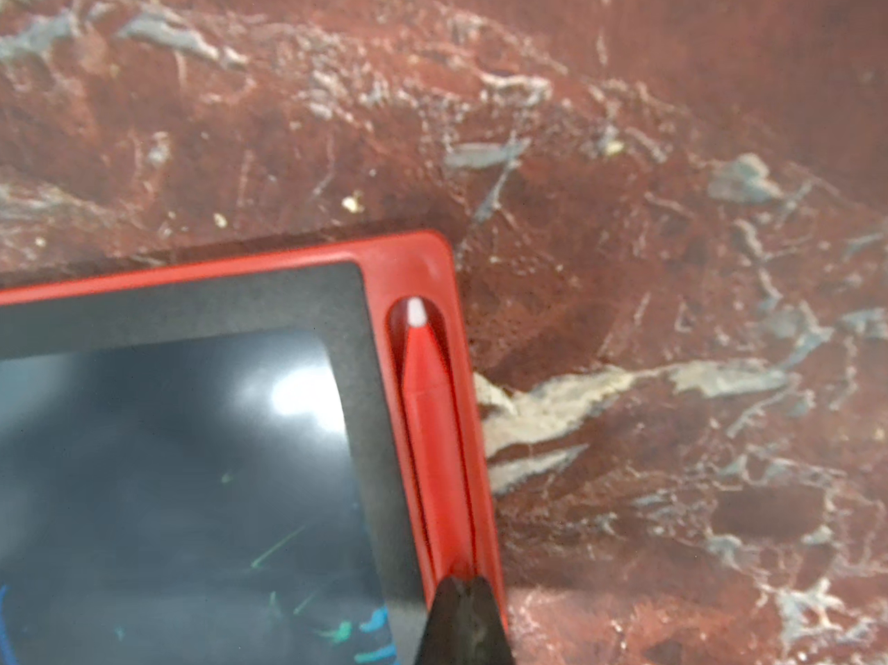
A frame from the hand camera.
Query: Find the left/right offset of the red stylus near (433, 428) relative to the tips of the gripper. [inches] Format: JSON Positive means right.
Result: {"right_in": -0.2}
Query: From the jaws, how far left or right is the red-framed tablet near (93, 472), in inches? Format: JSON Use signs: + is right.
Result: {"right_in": -3.0}
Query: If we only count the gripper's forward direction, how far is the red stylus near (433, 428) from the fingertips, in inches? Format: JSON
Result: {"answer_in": 0.3}
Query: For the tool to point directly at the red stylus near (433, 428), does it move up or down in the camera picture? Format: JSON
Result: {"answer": "up"}
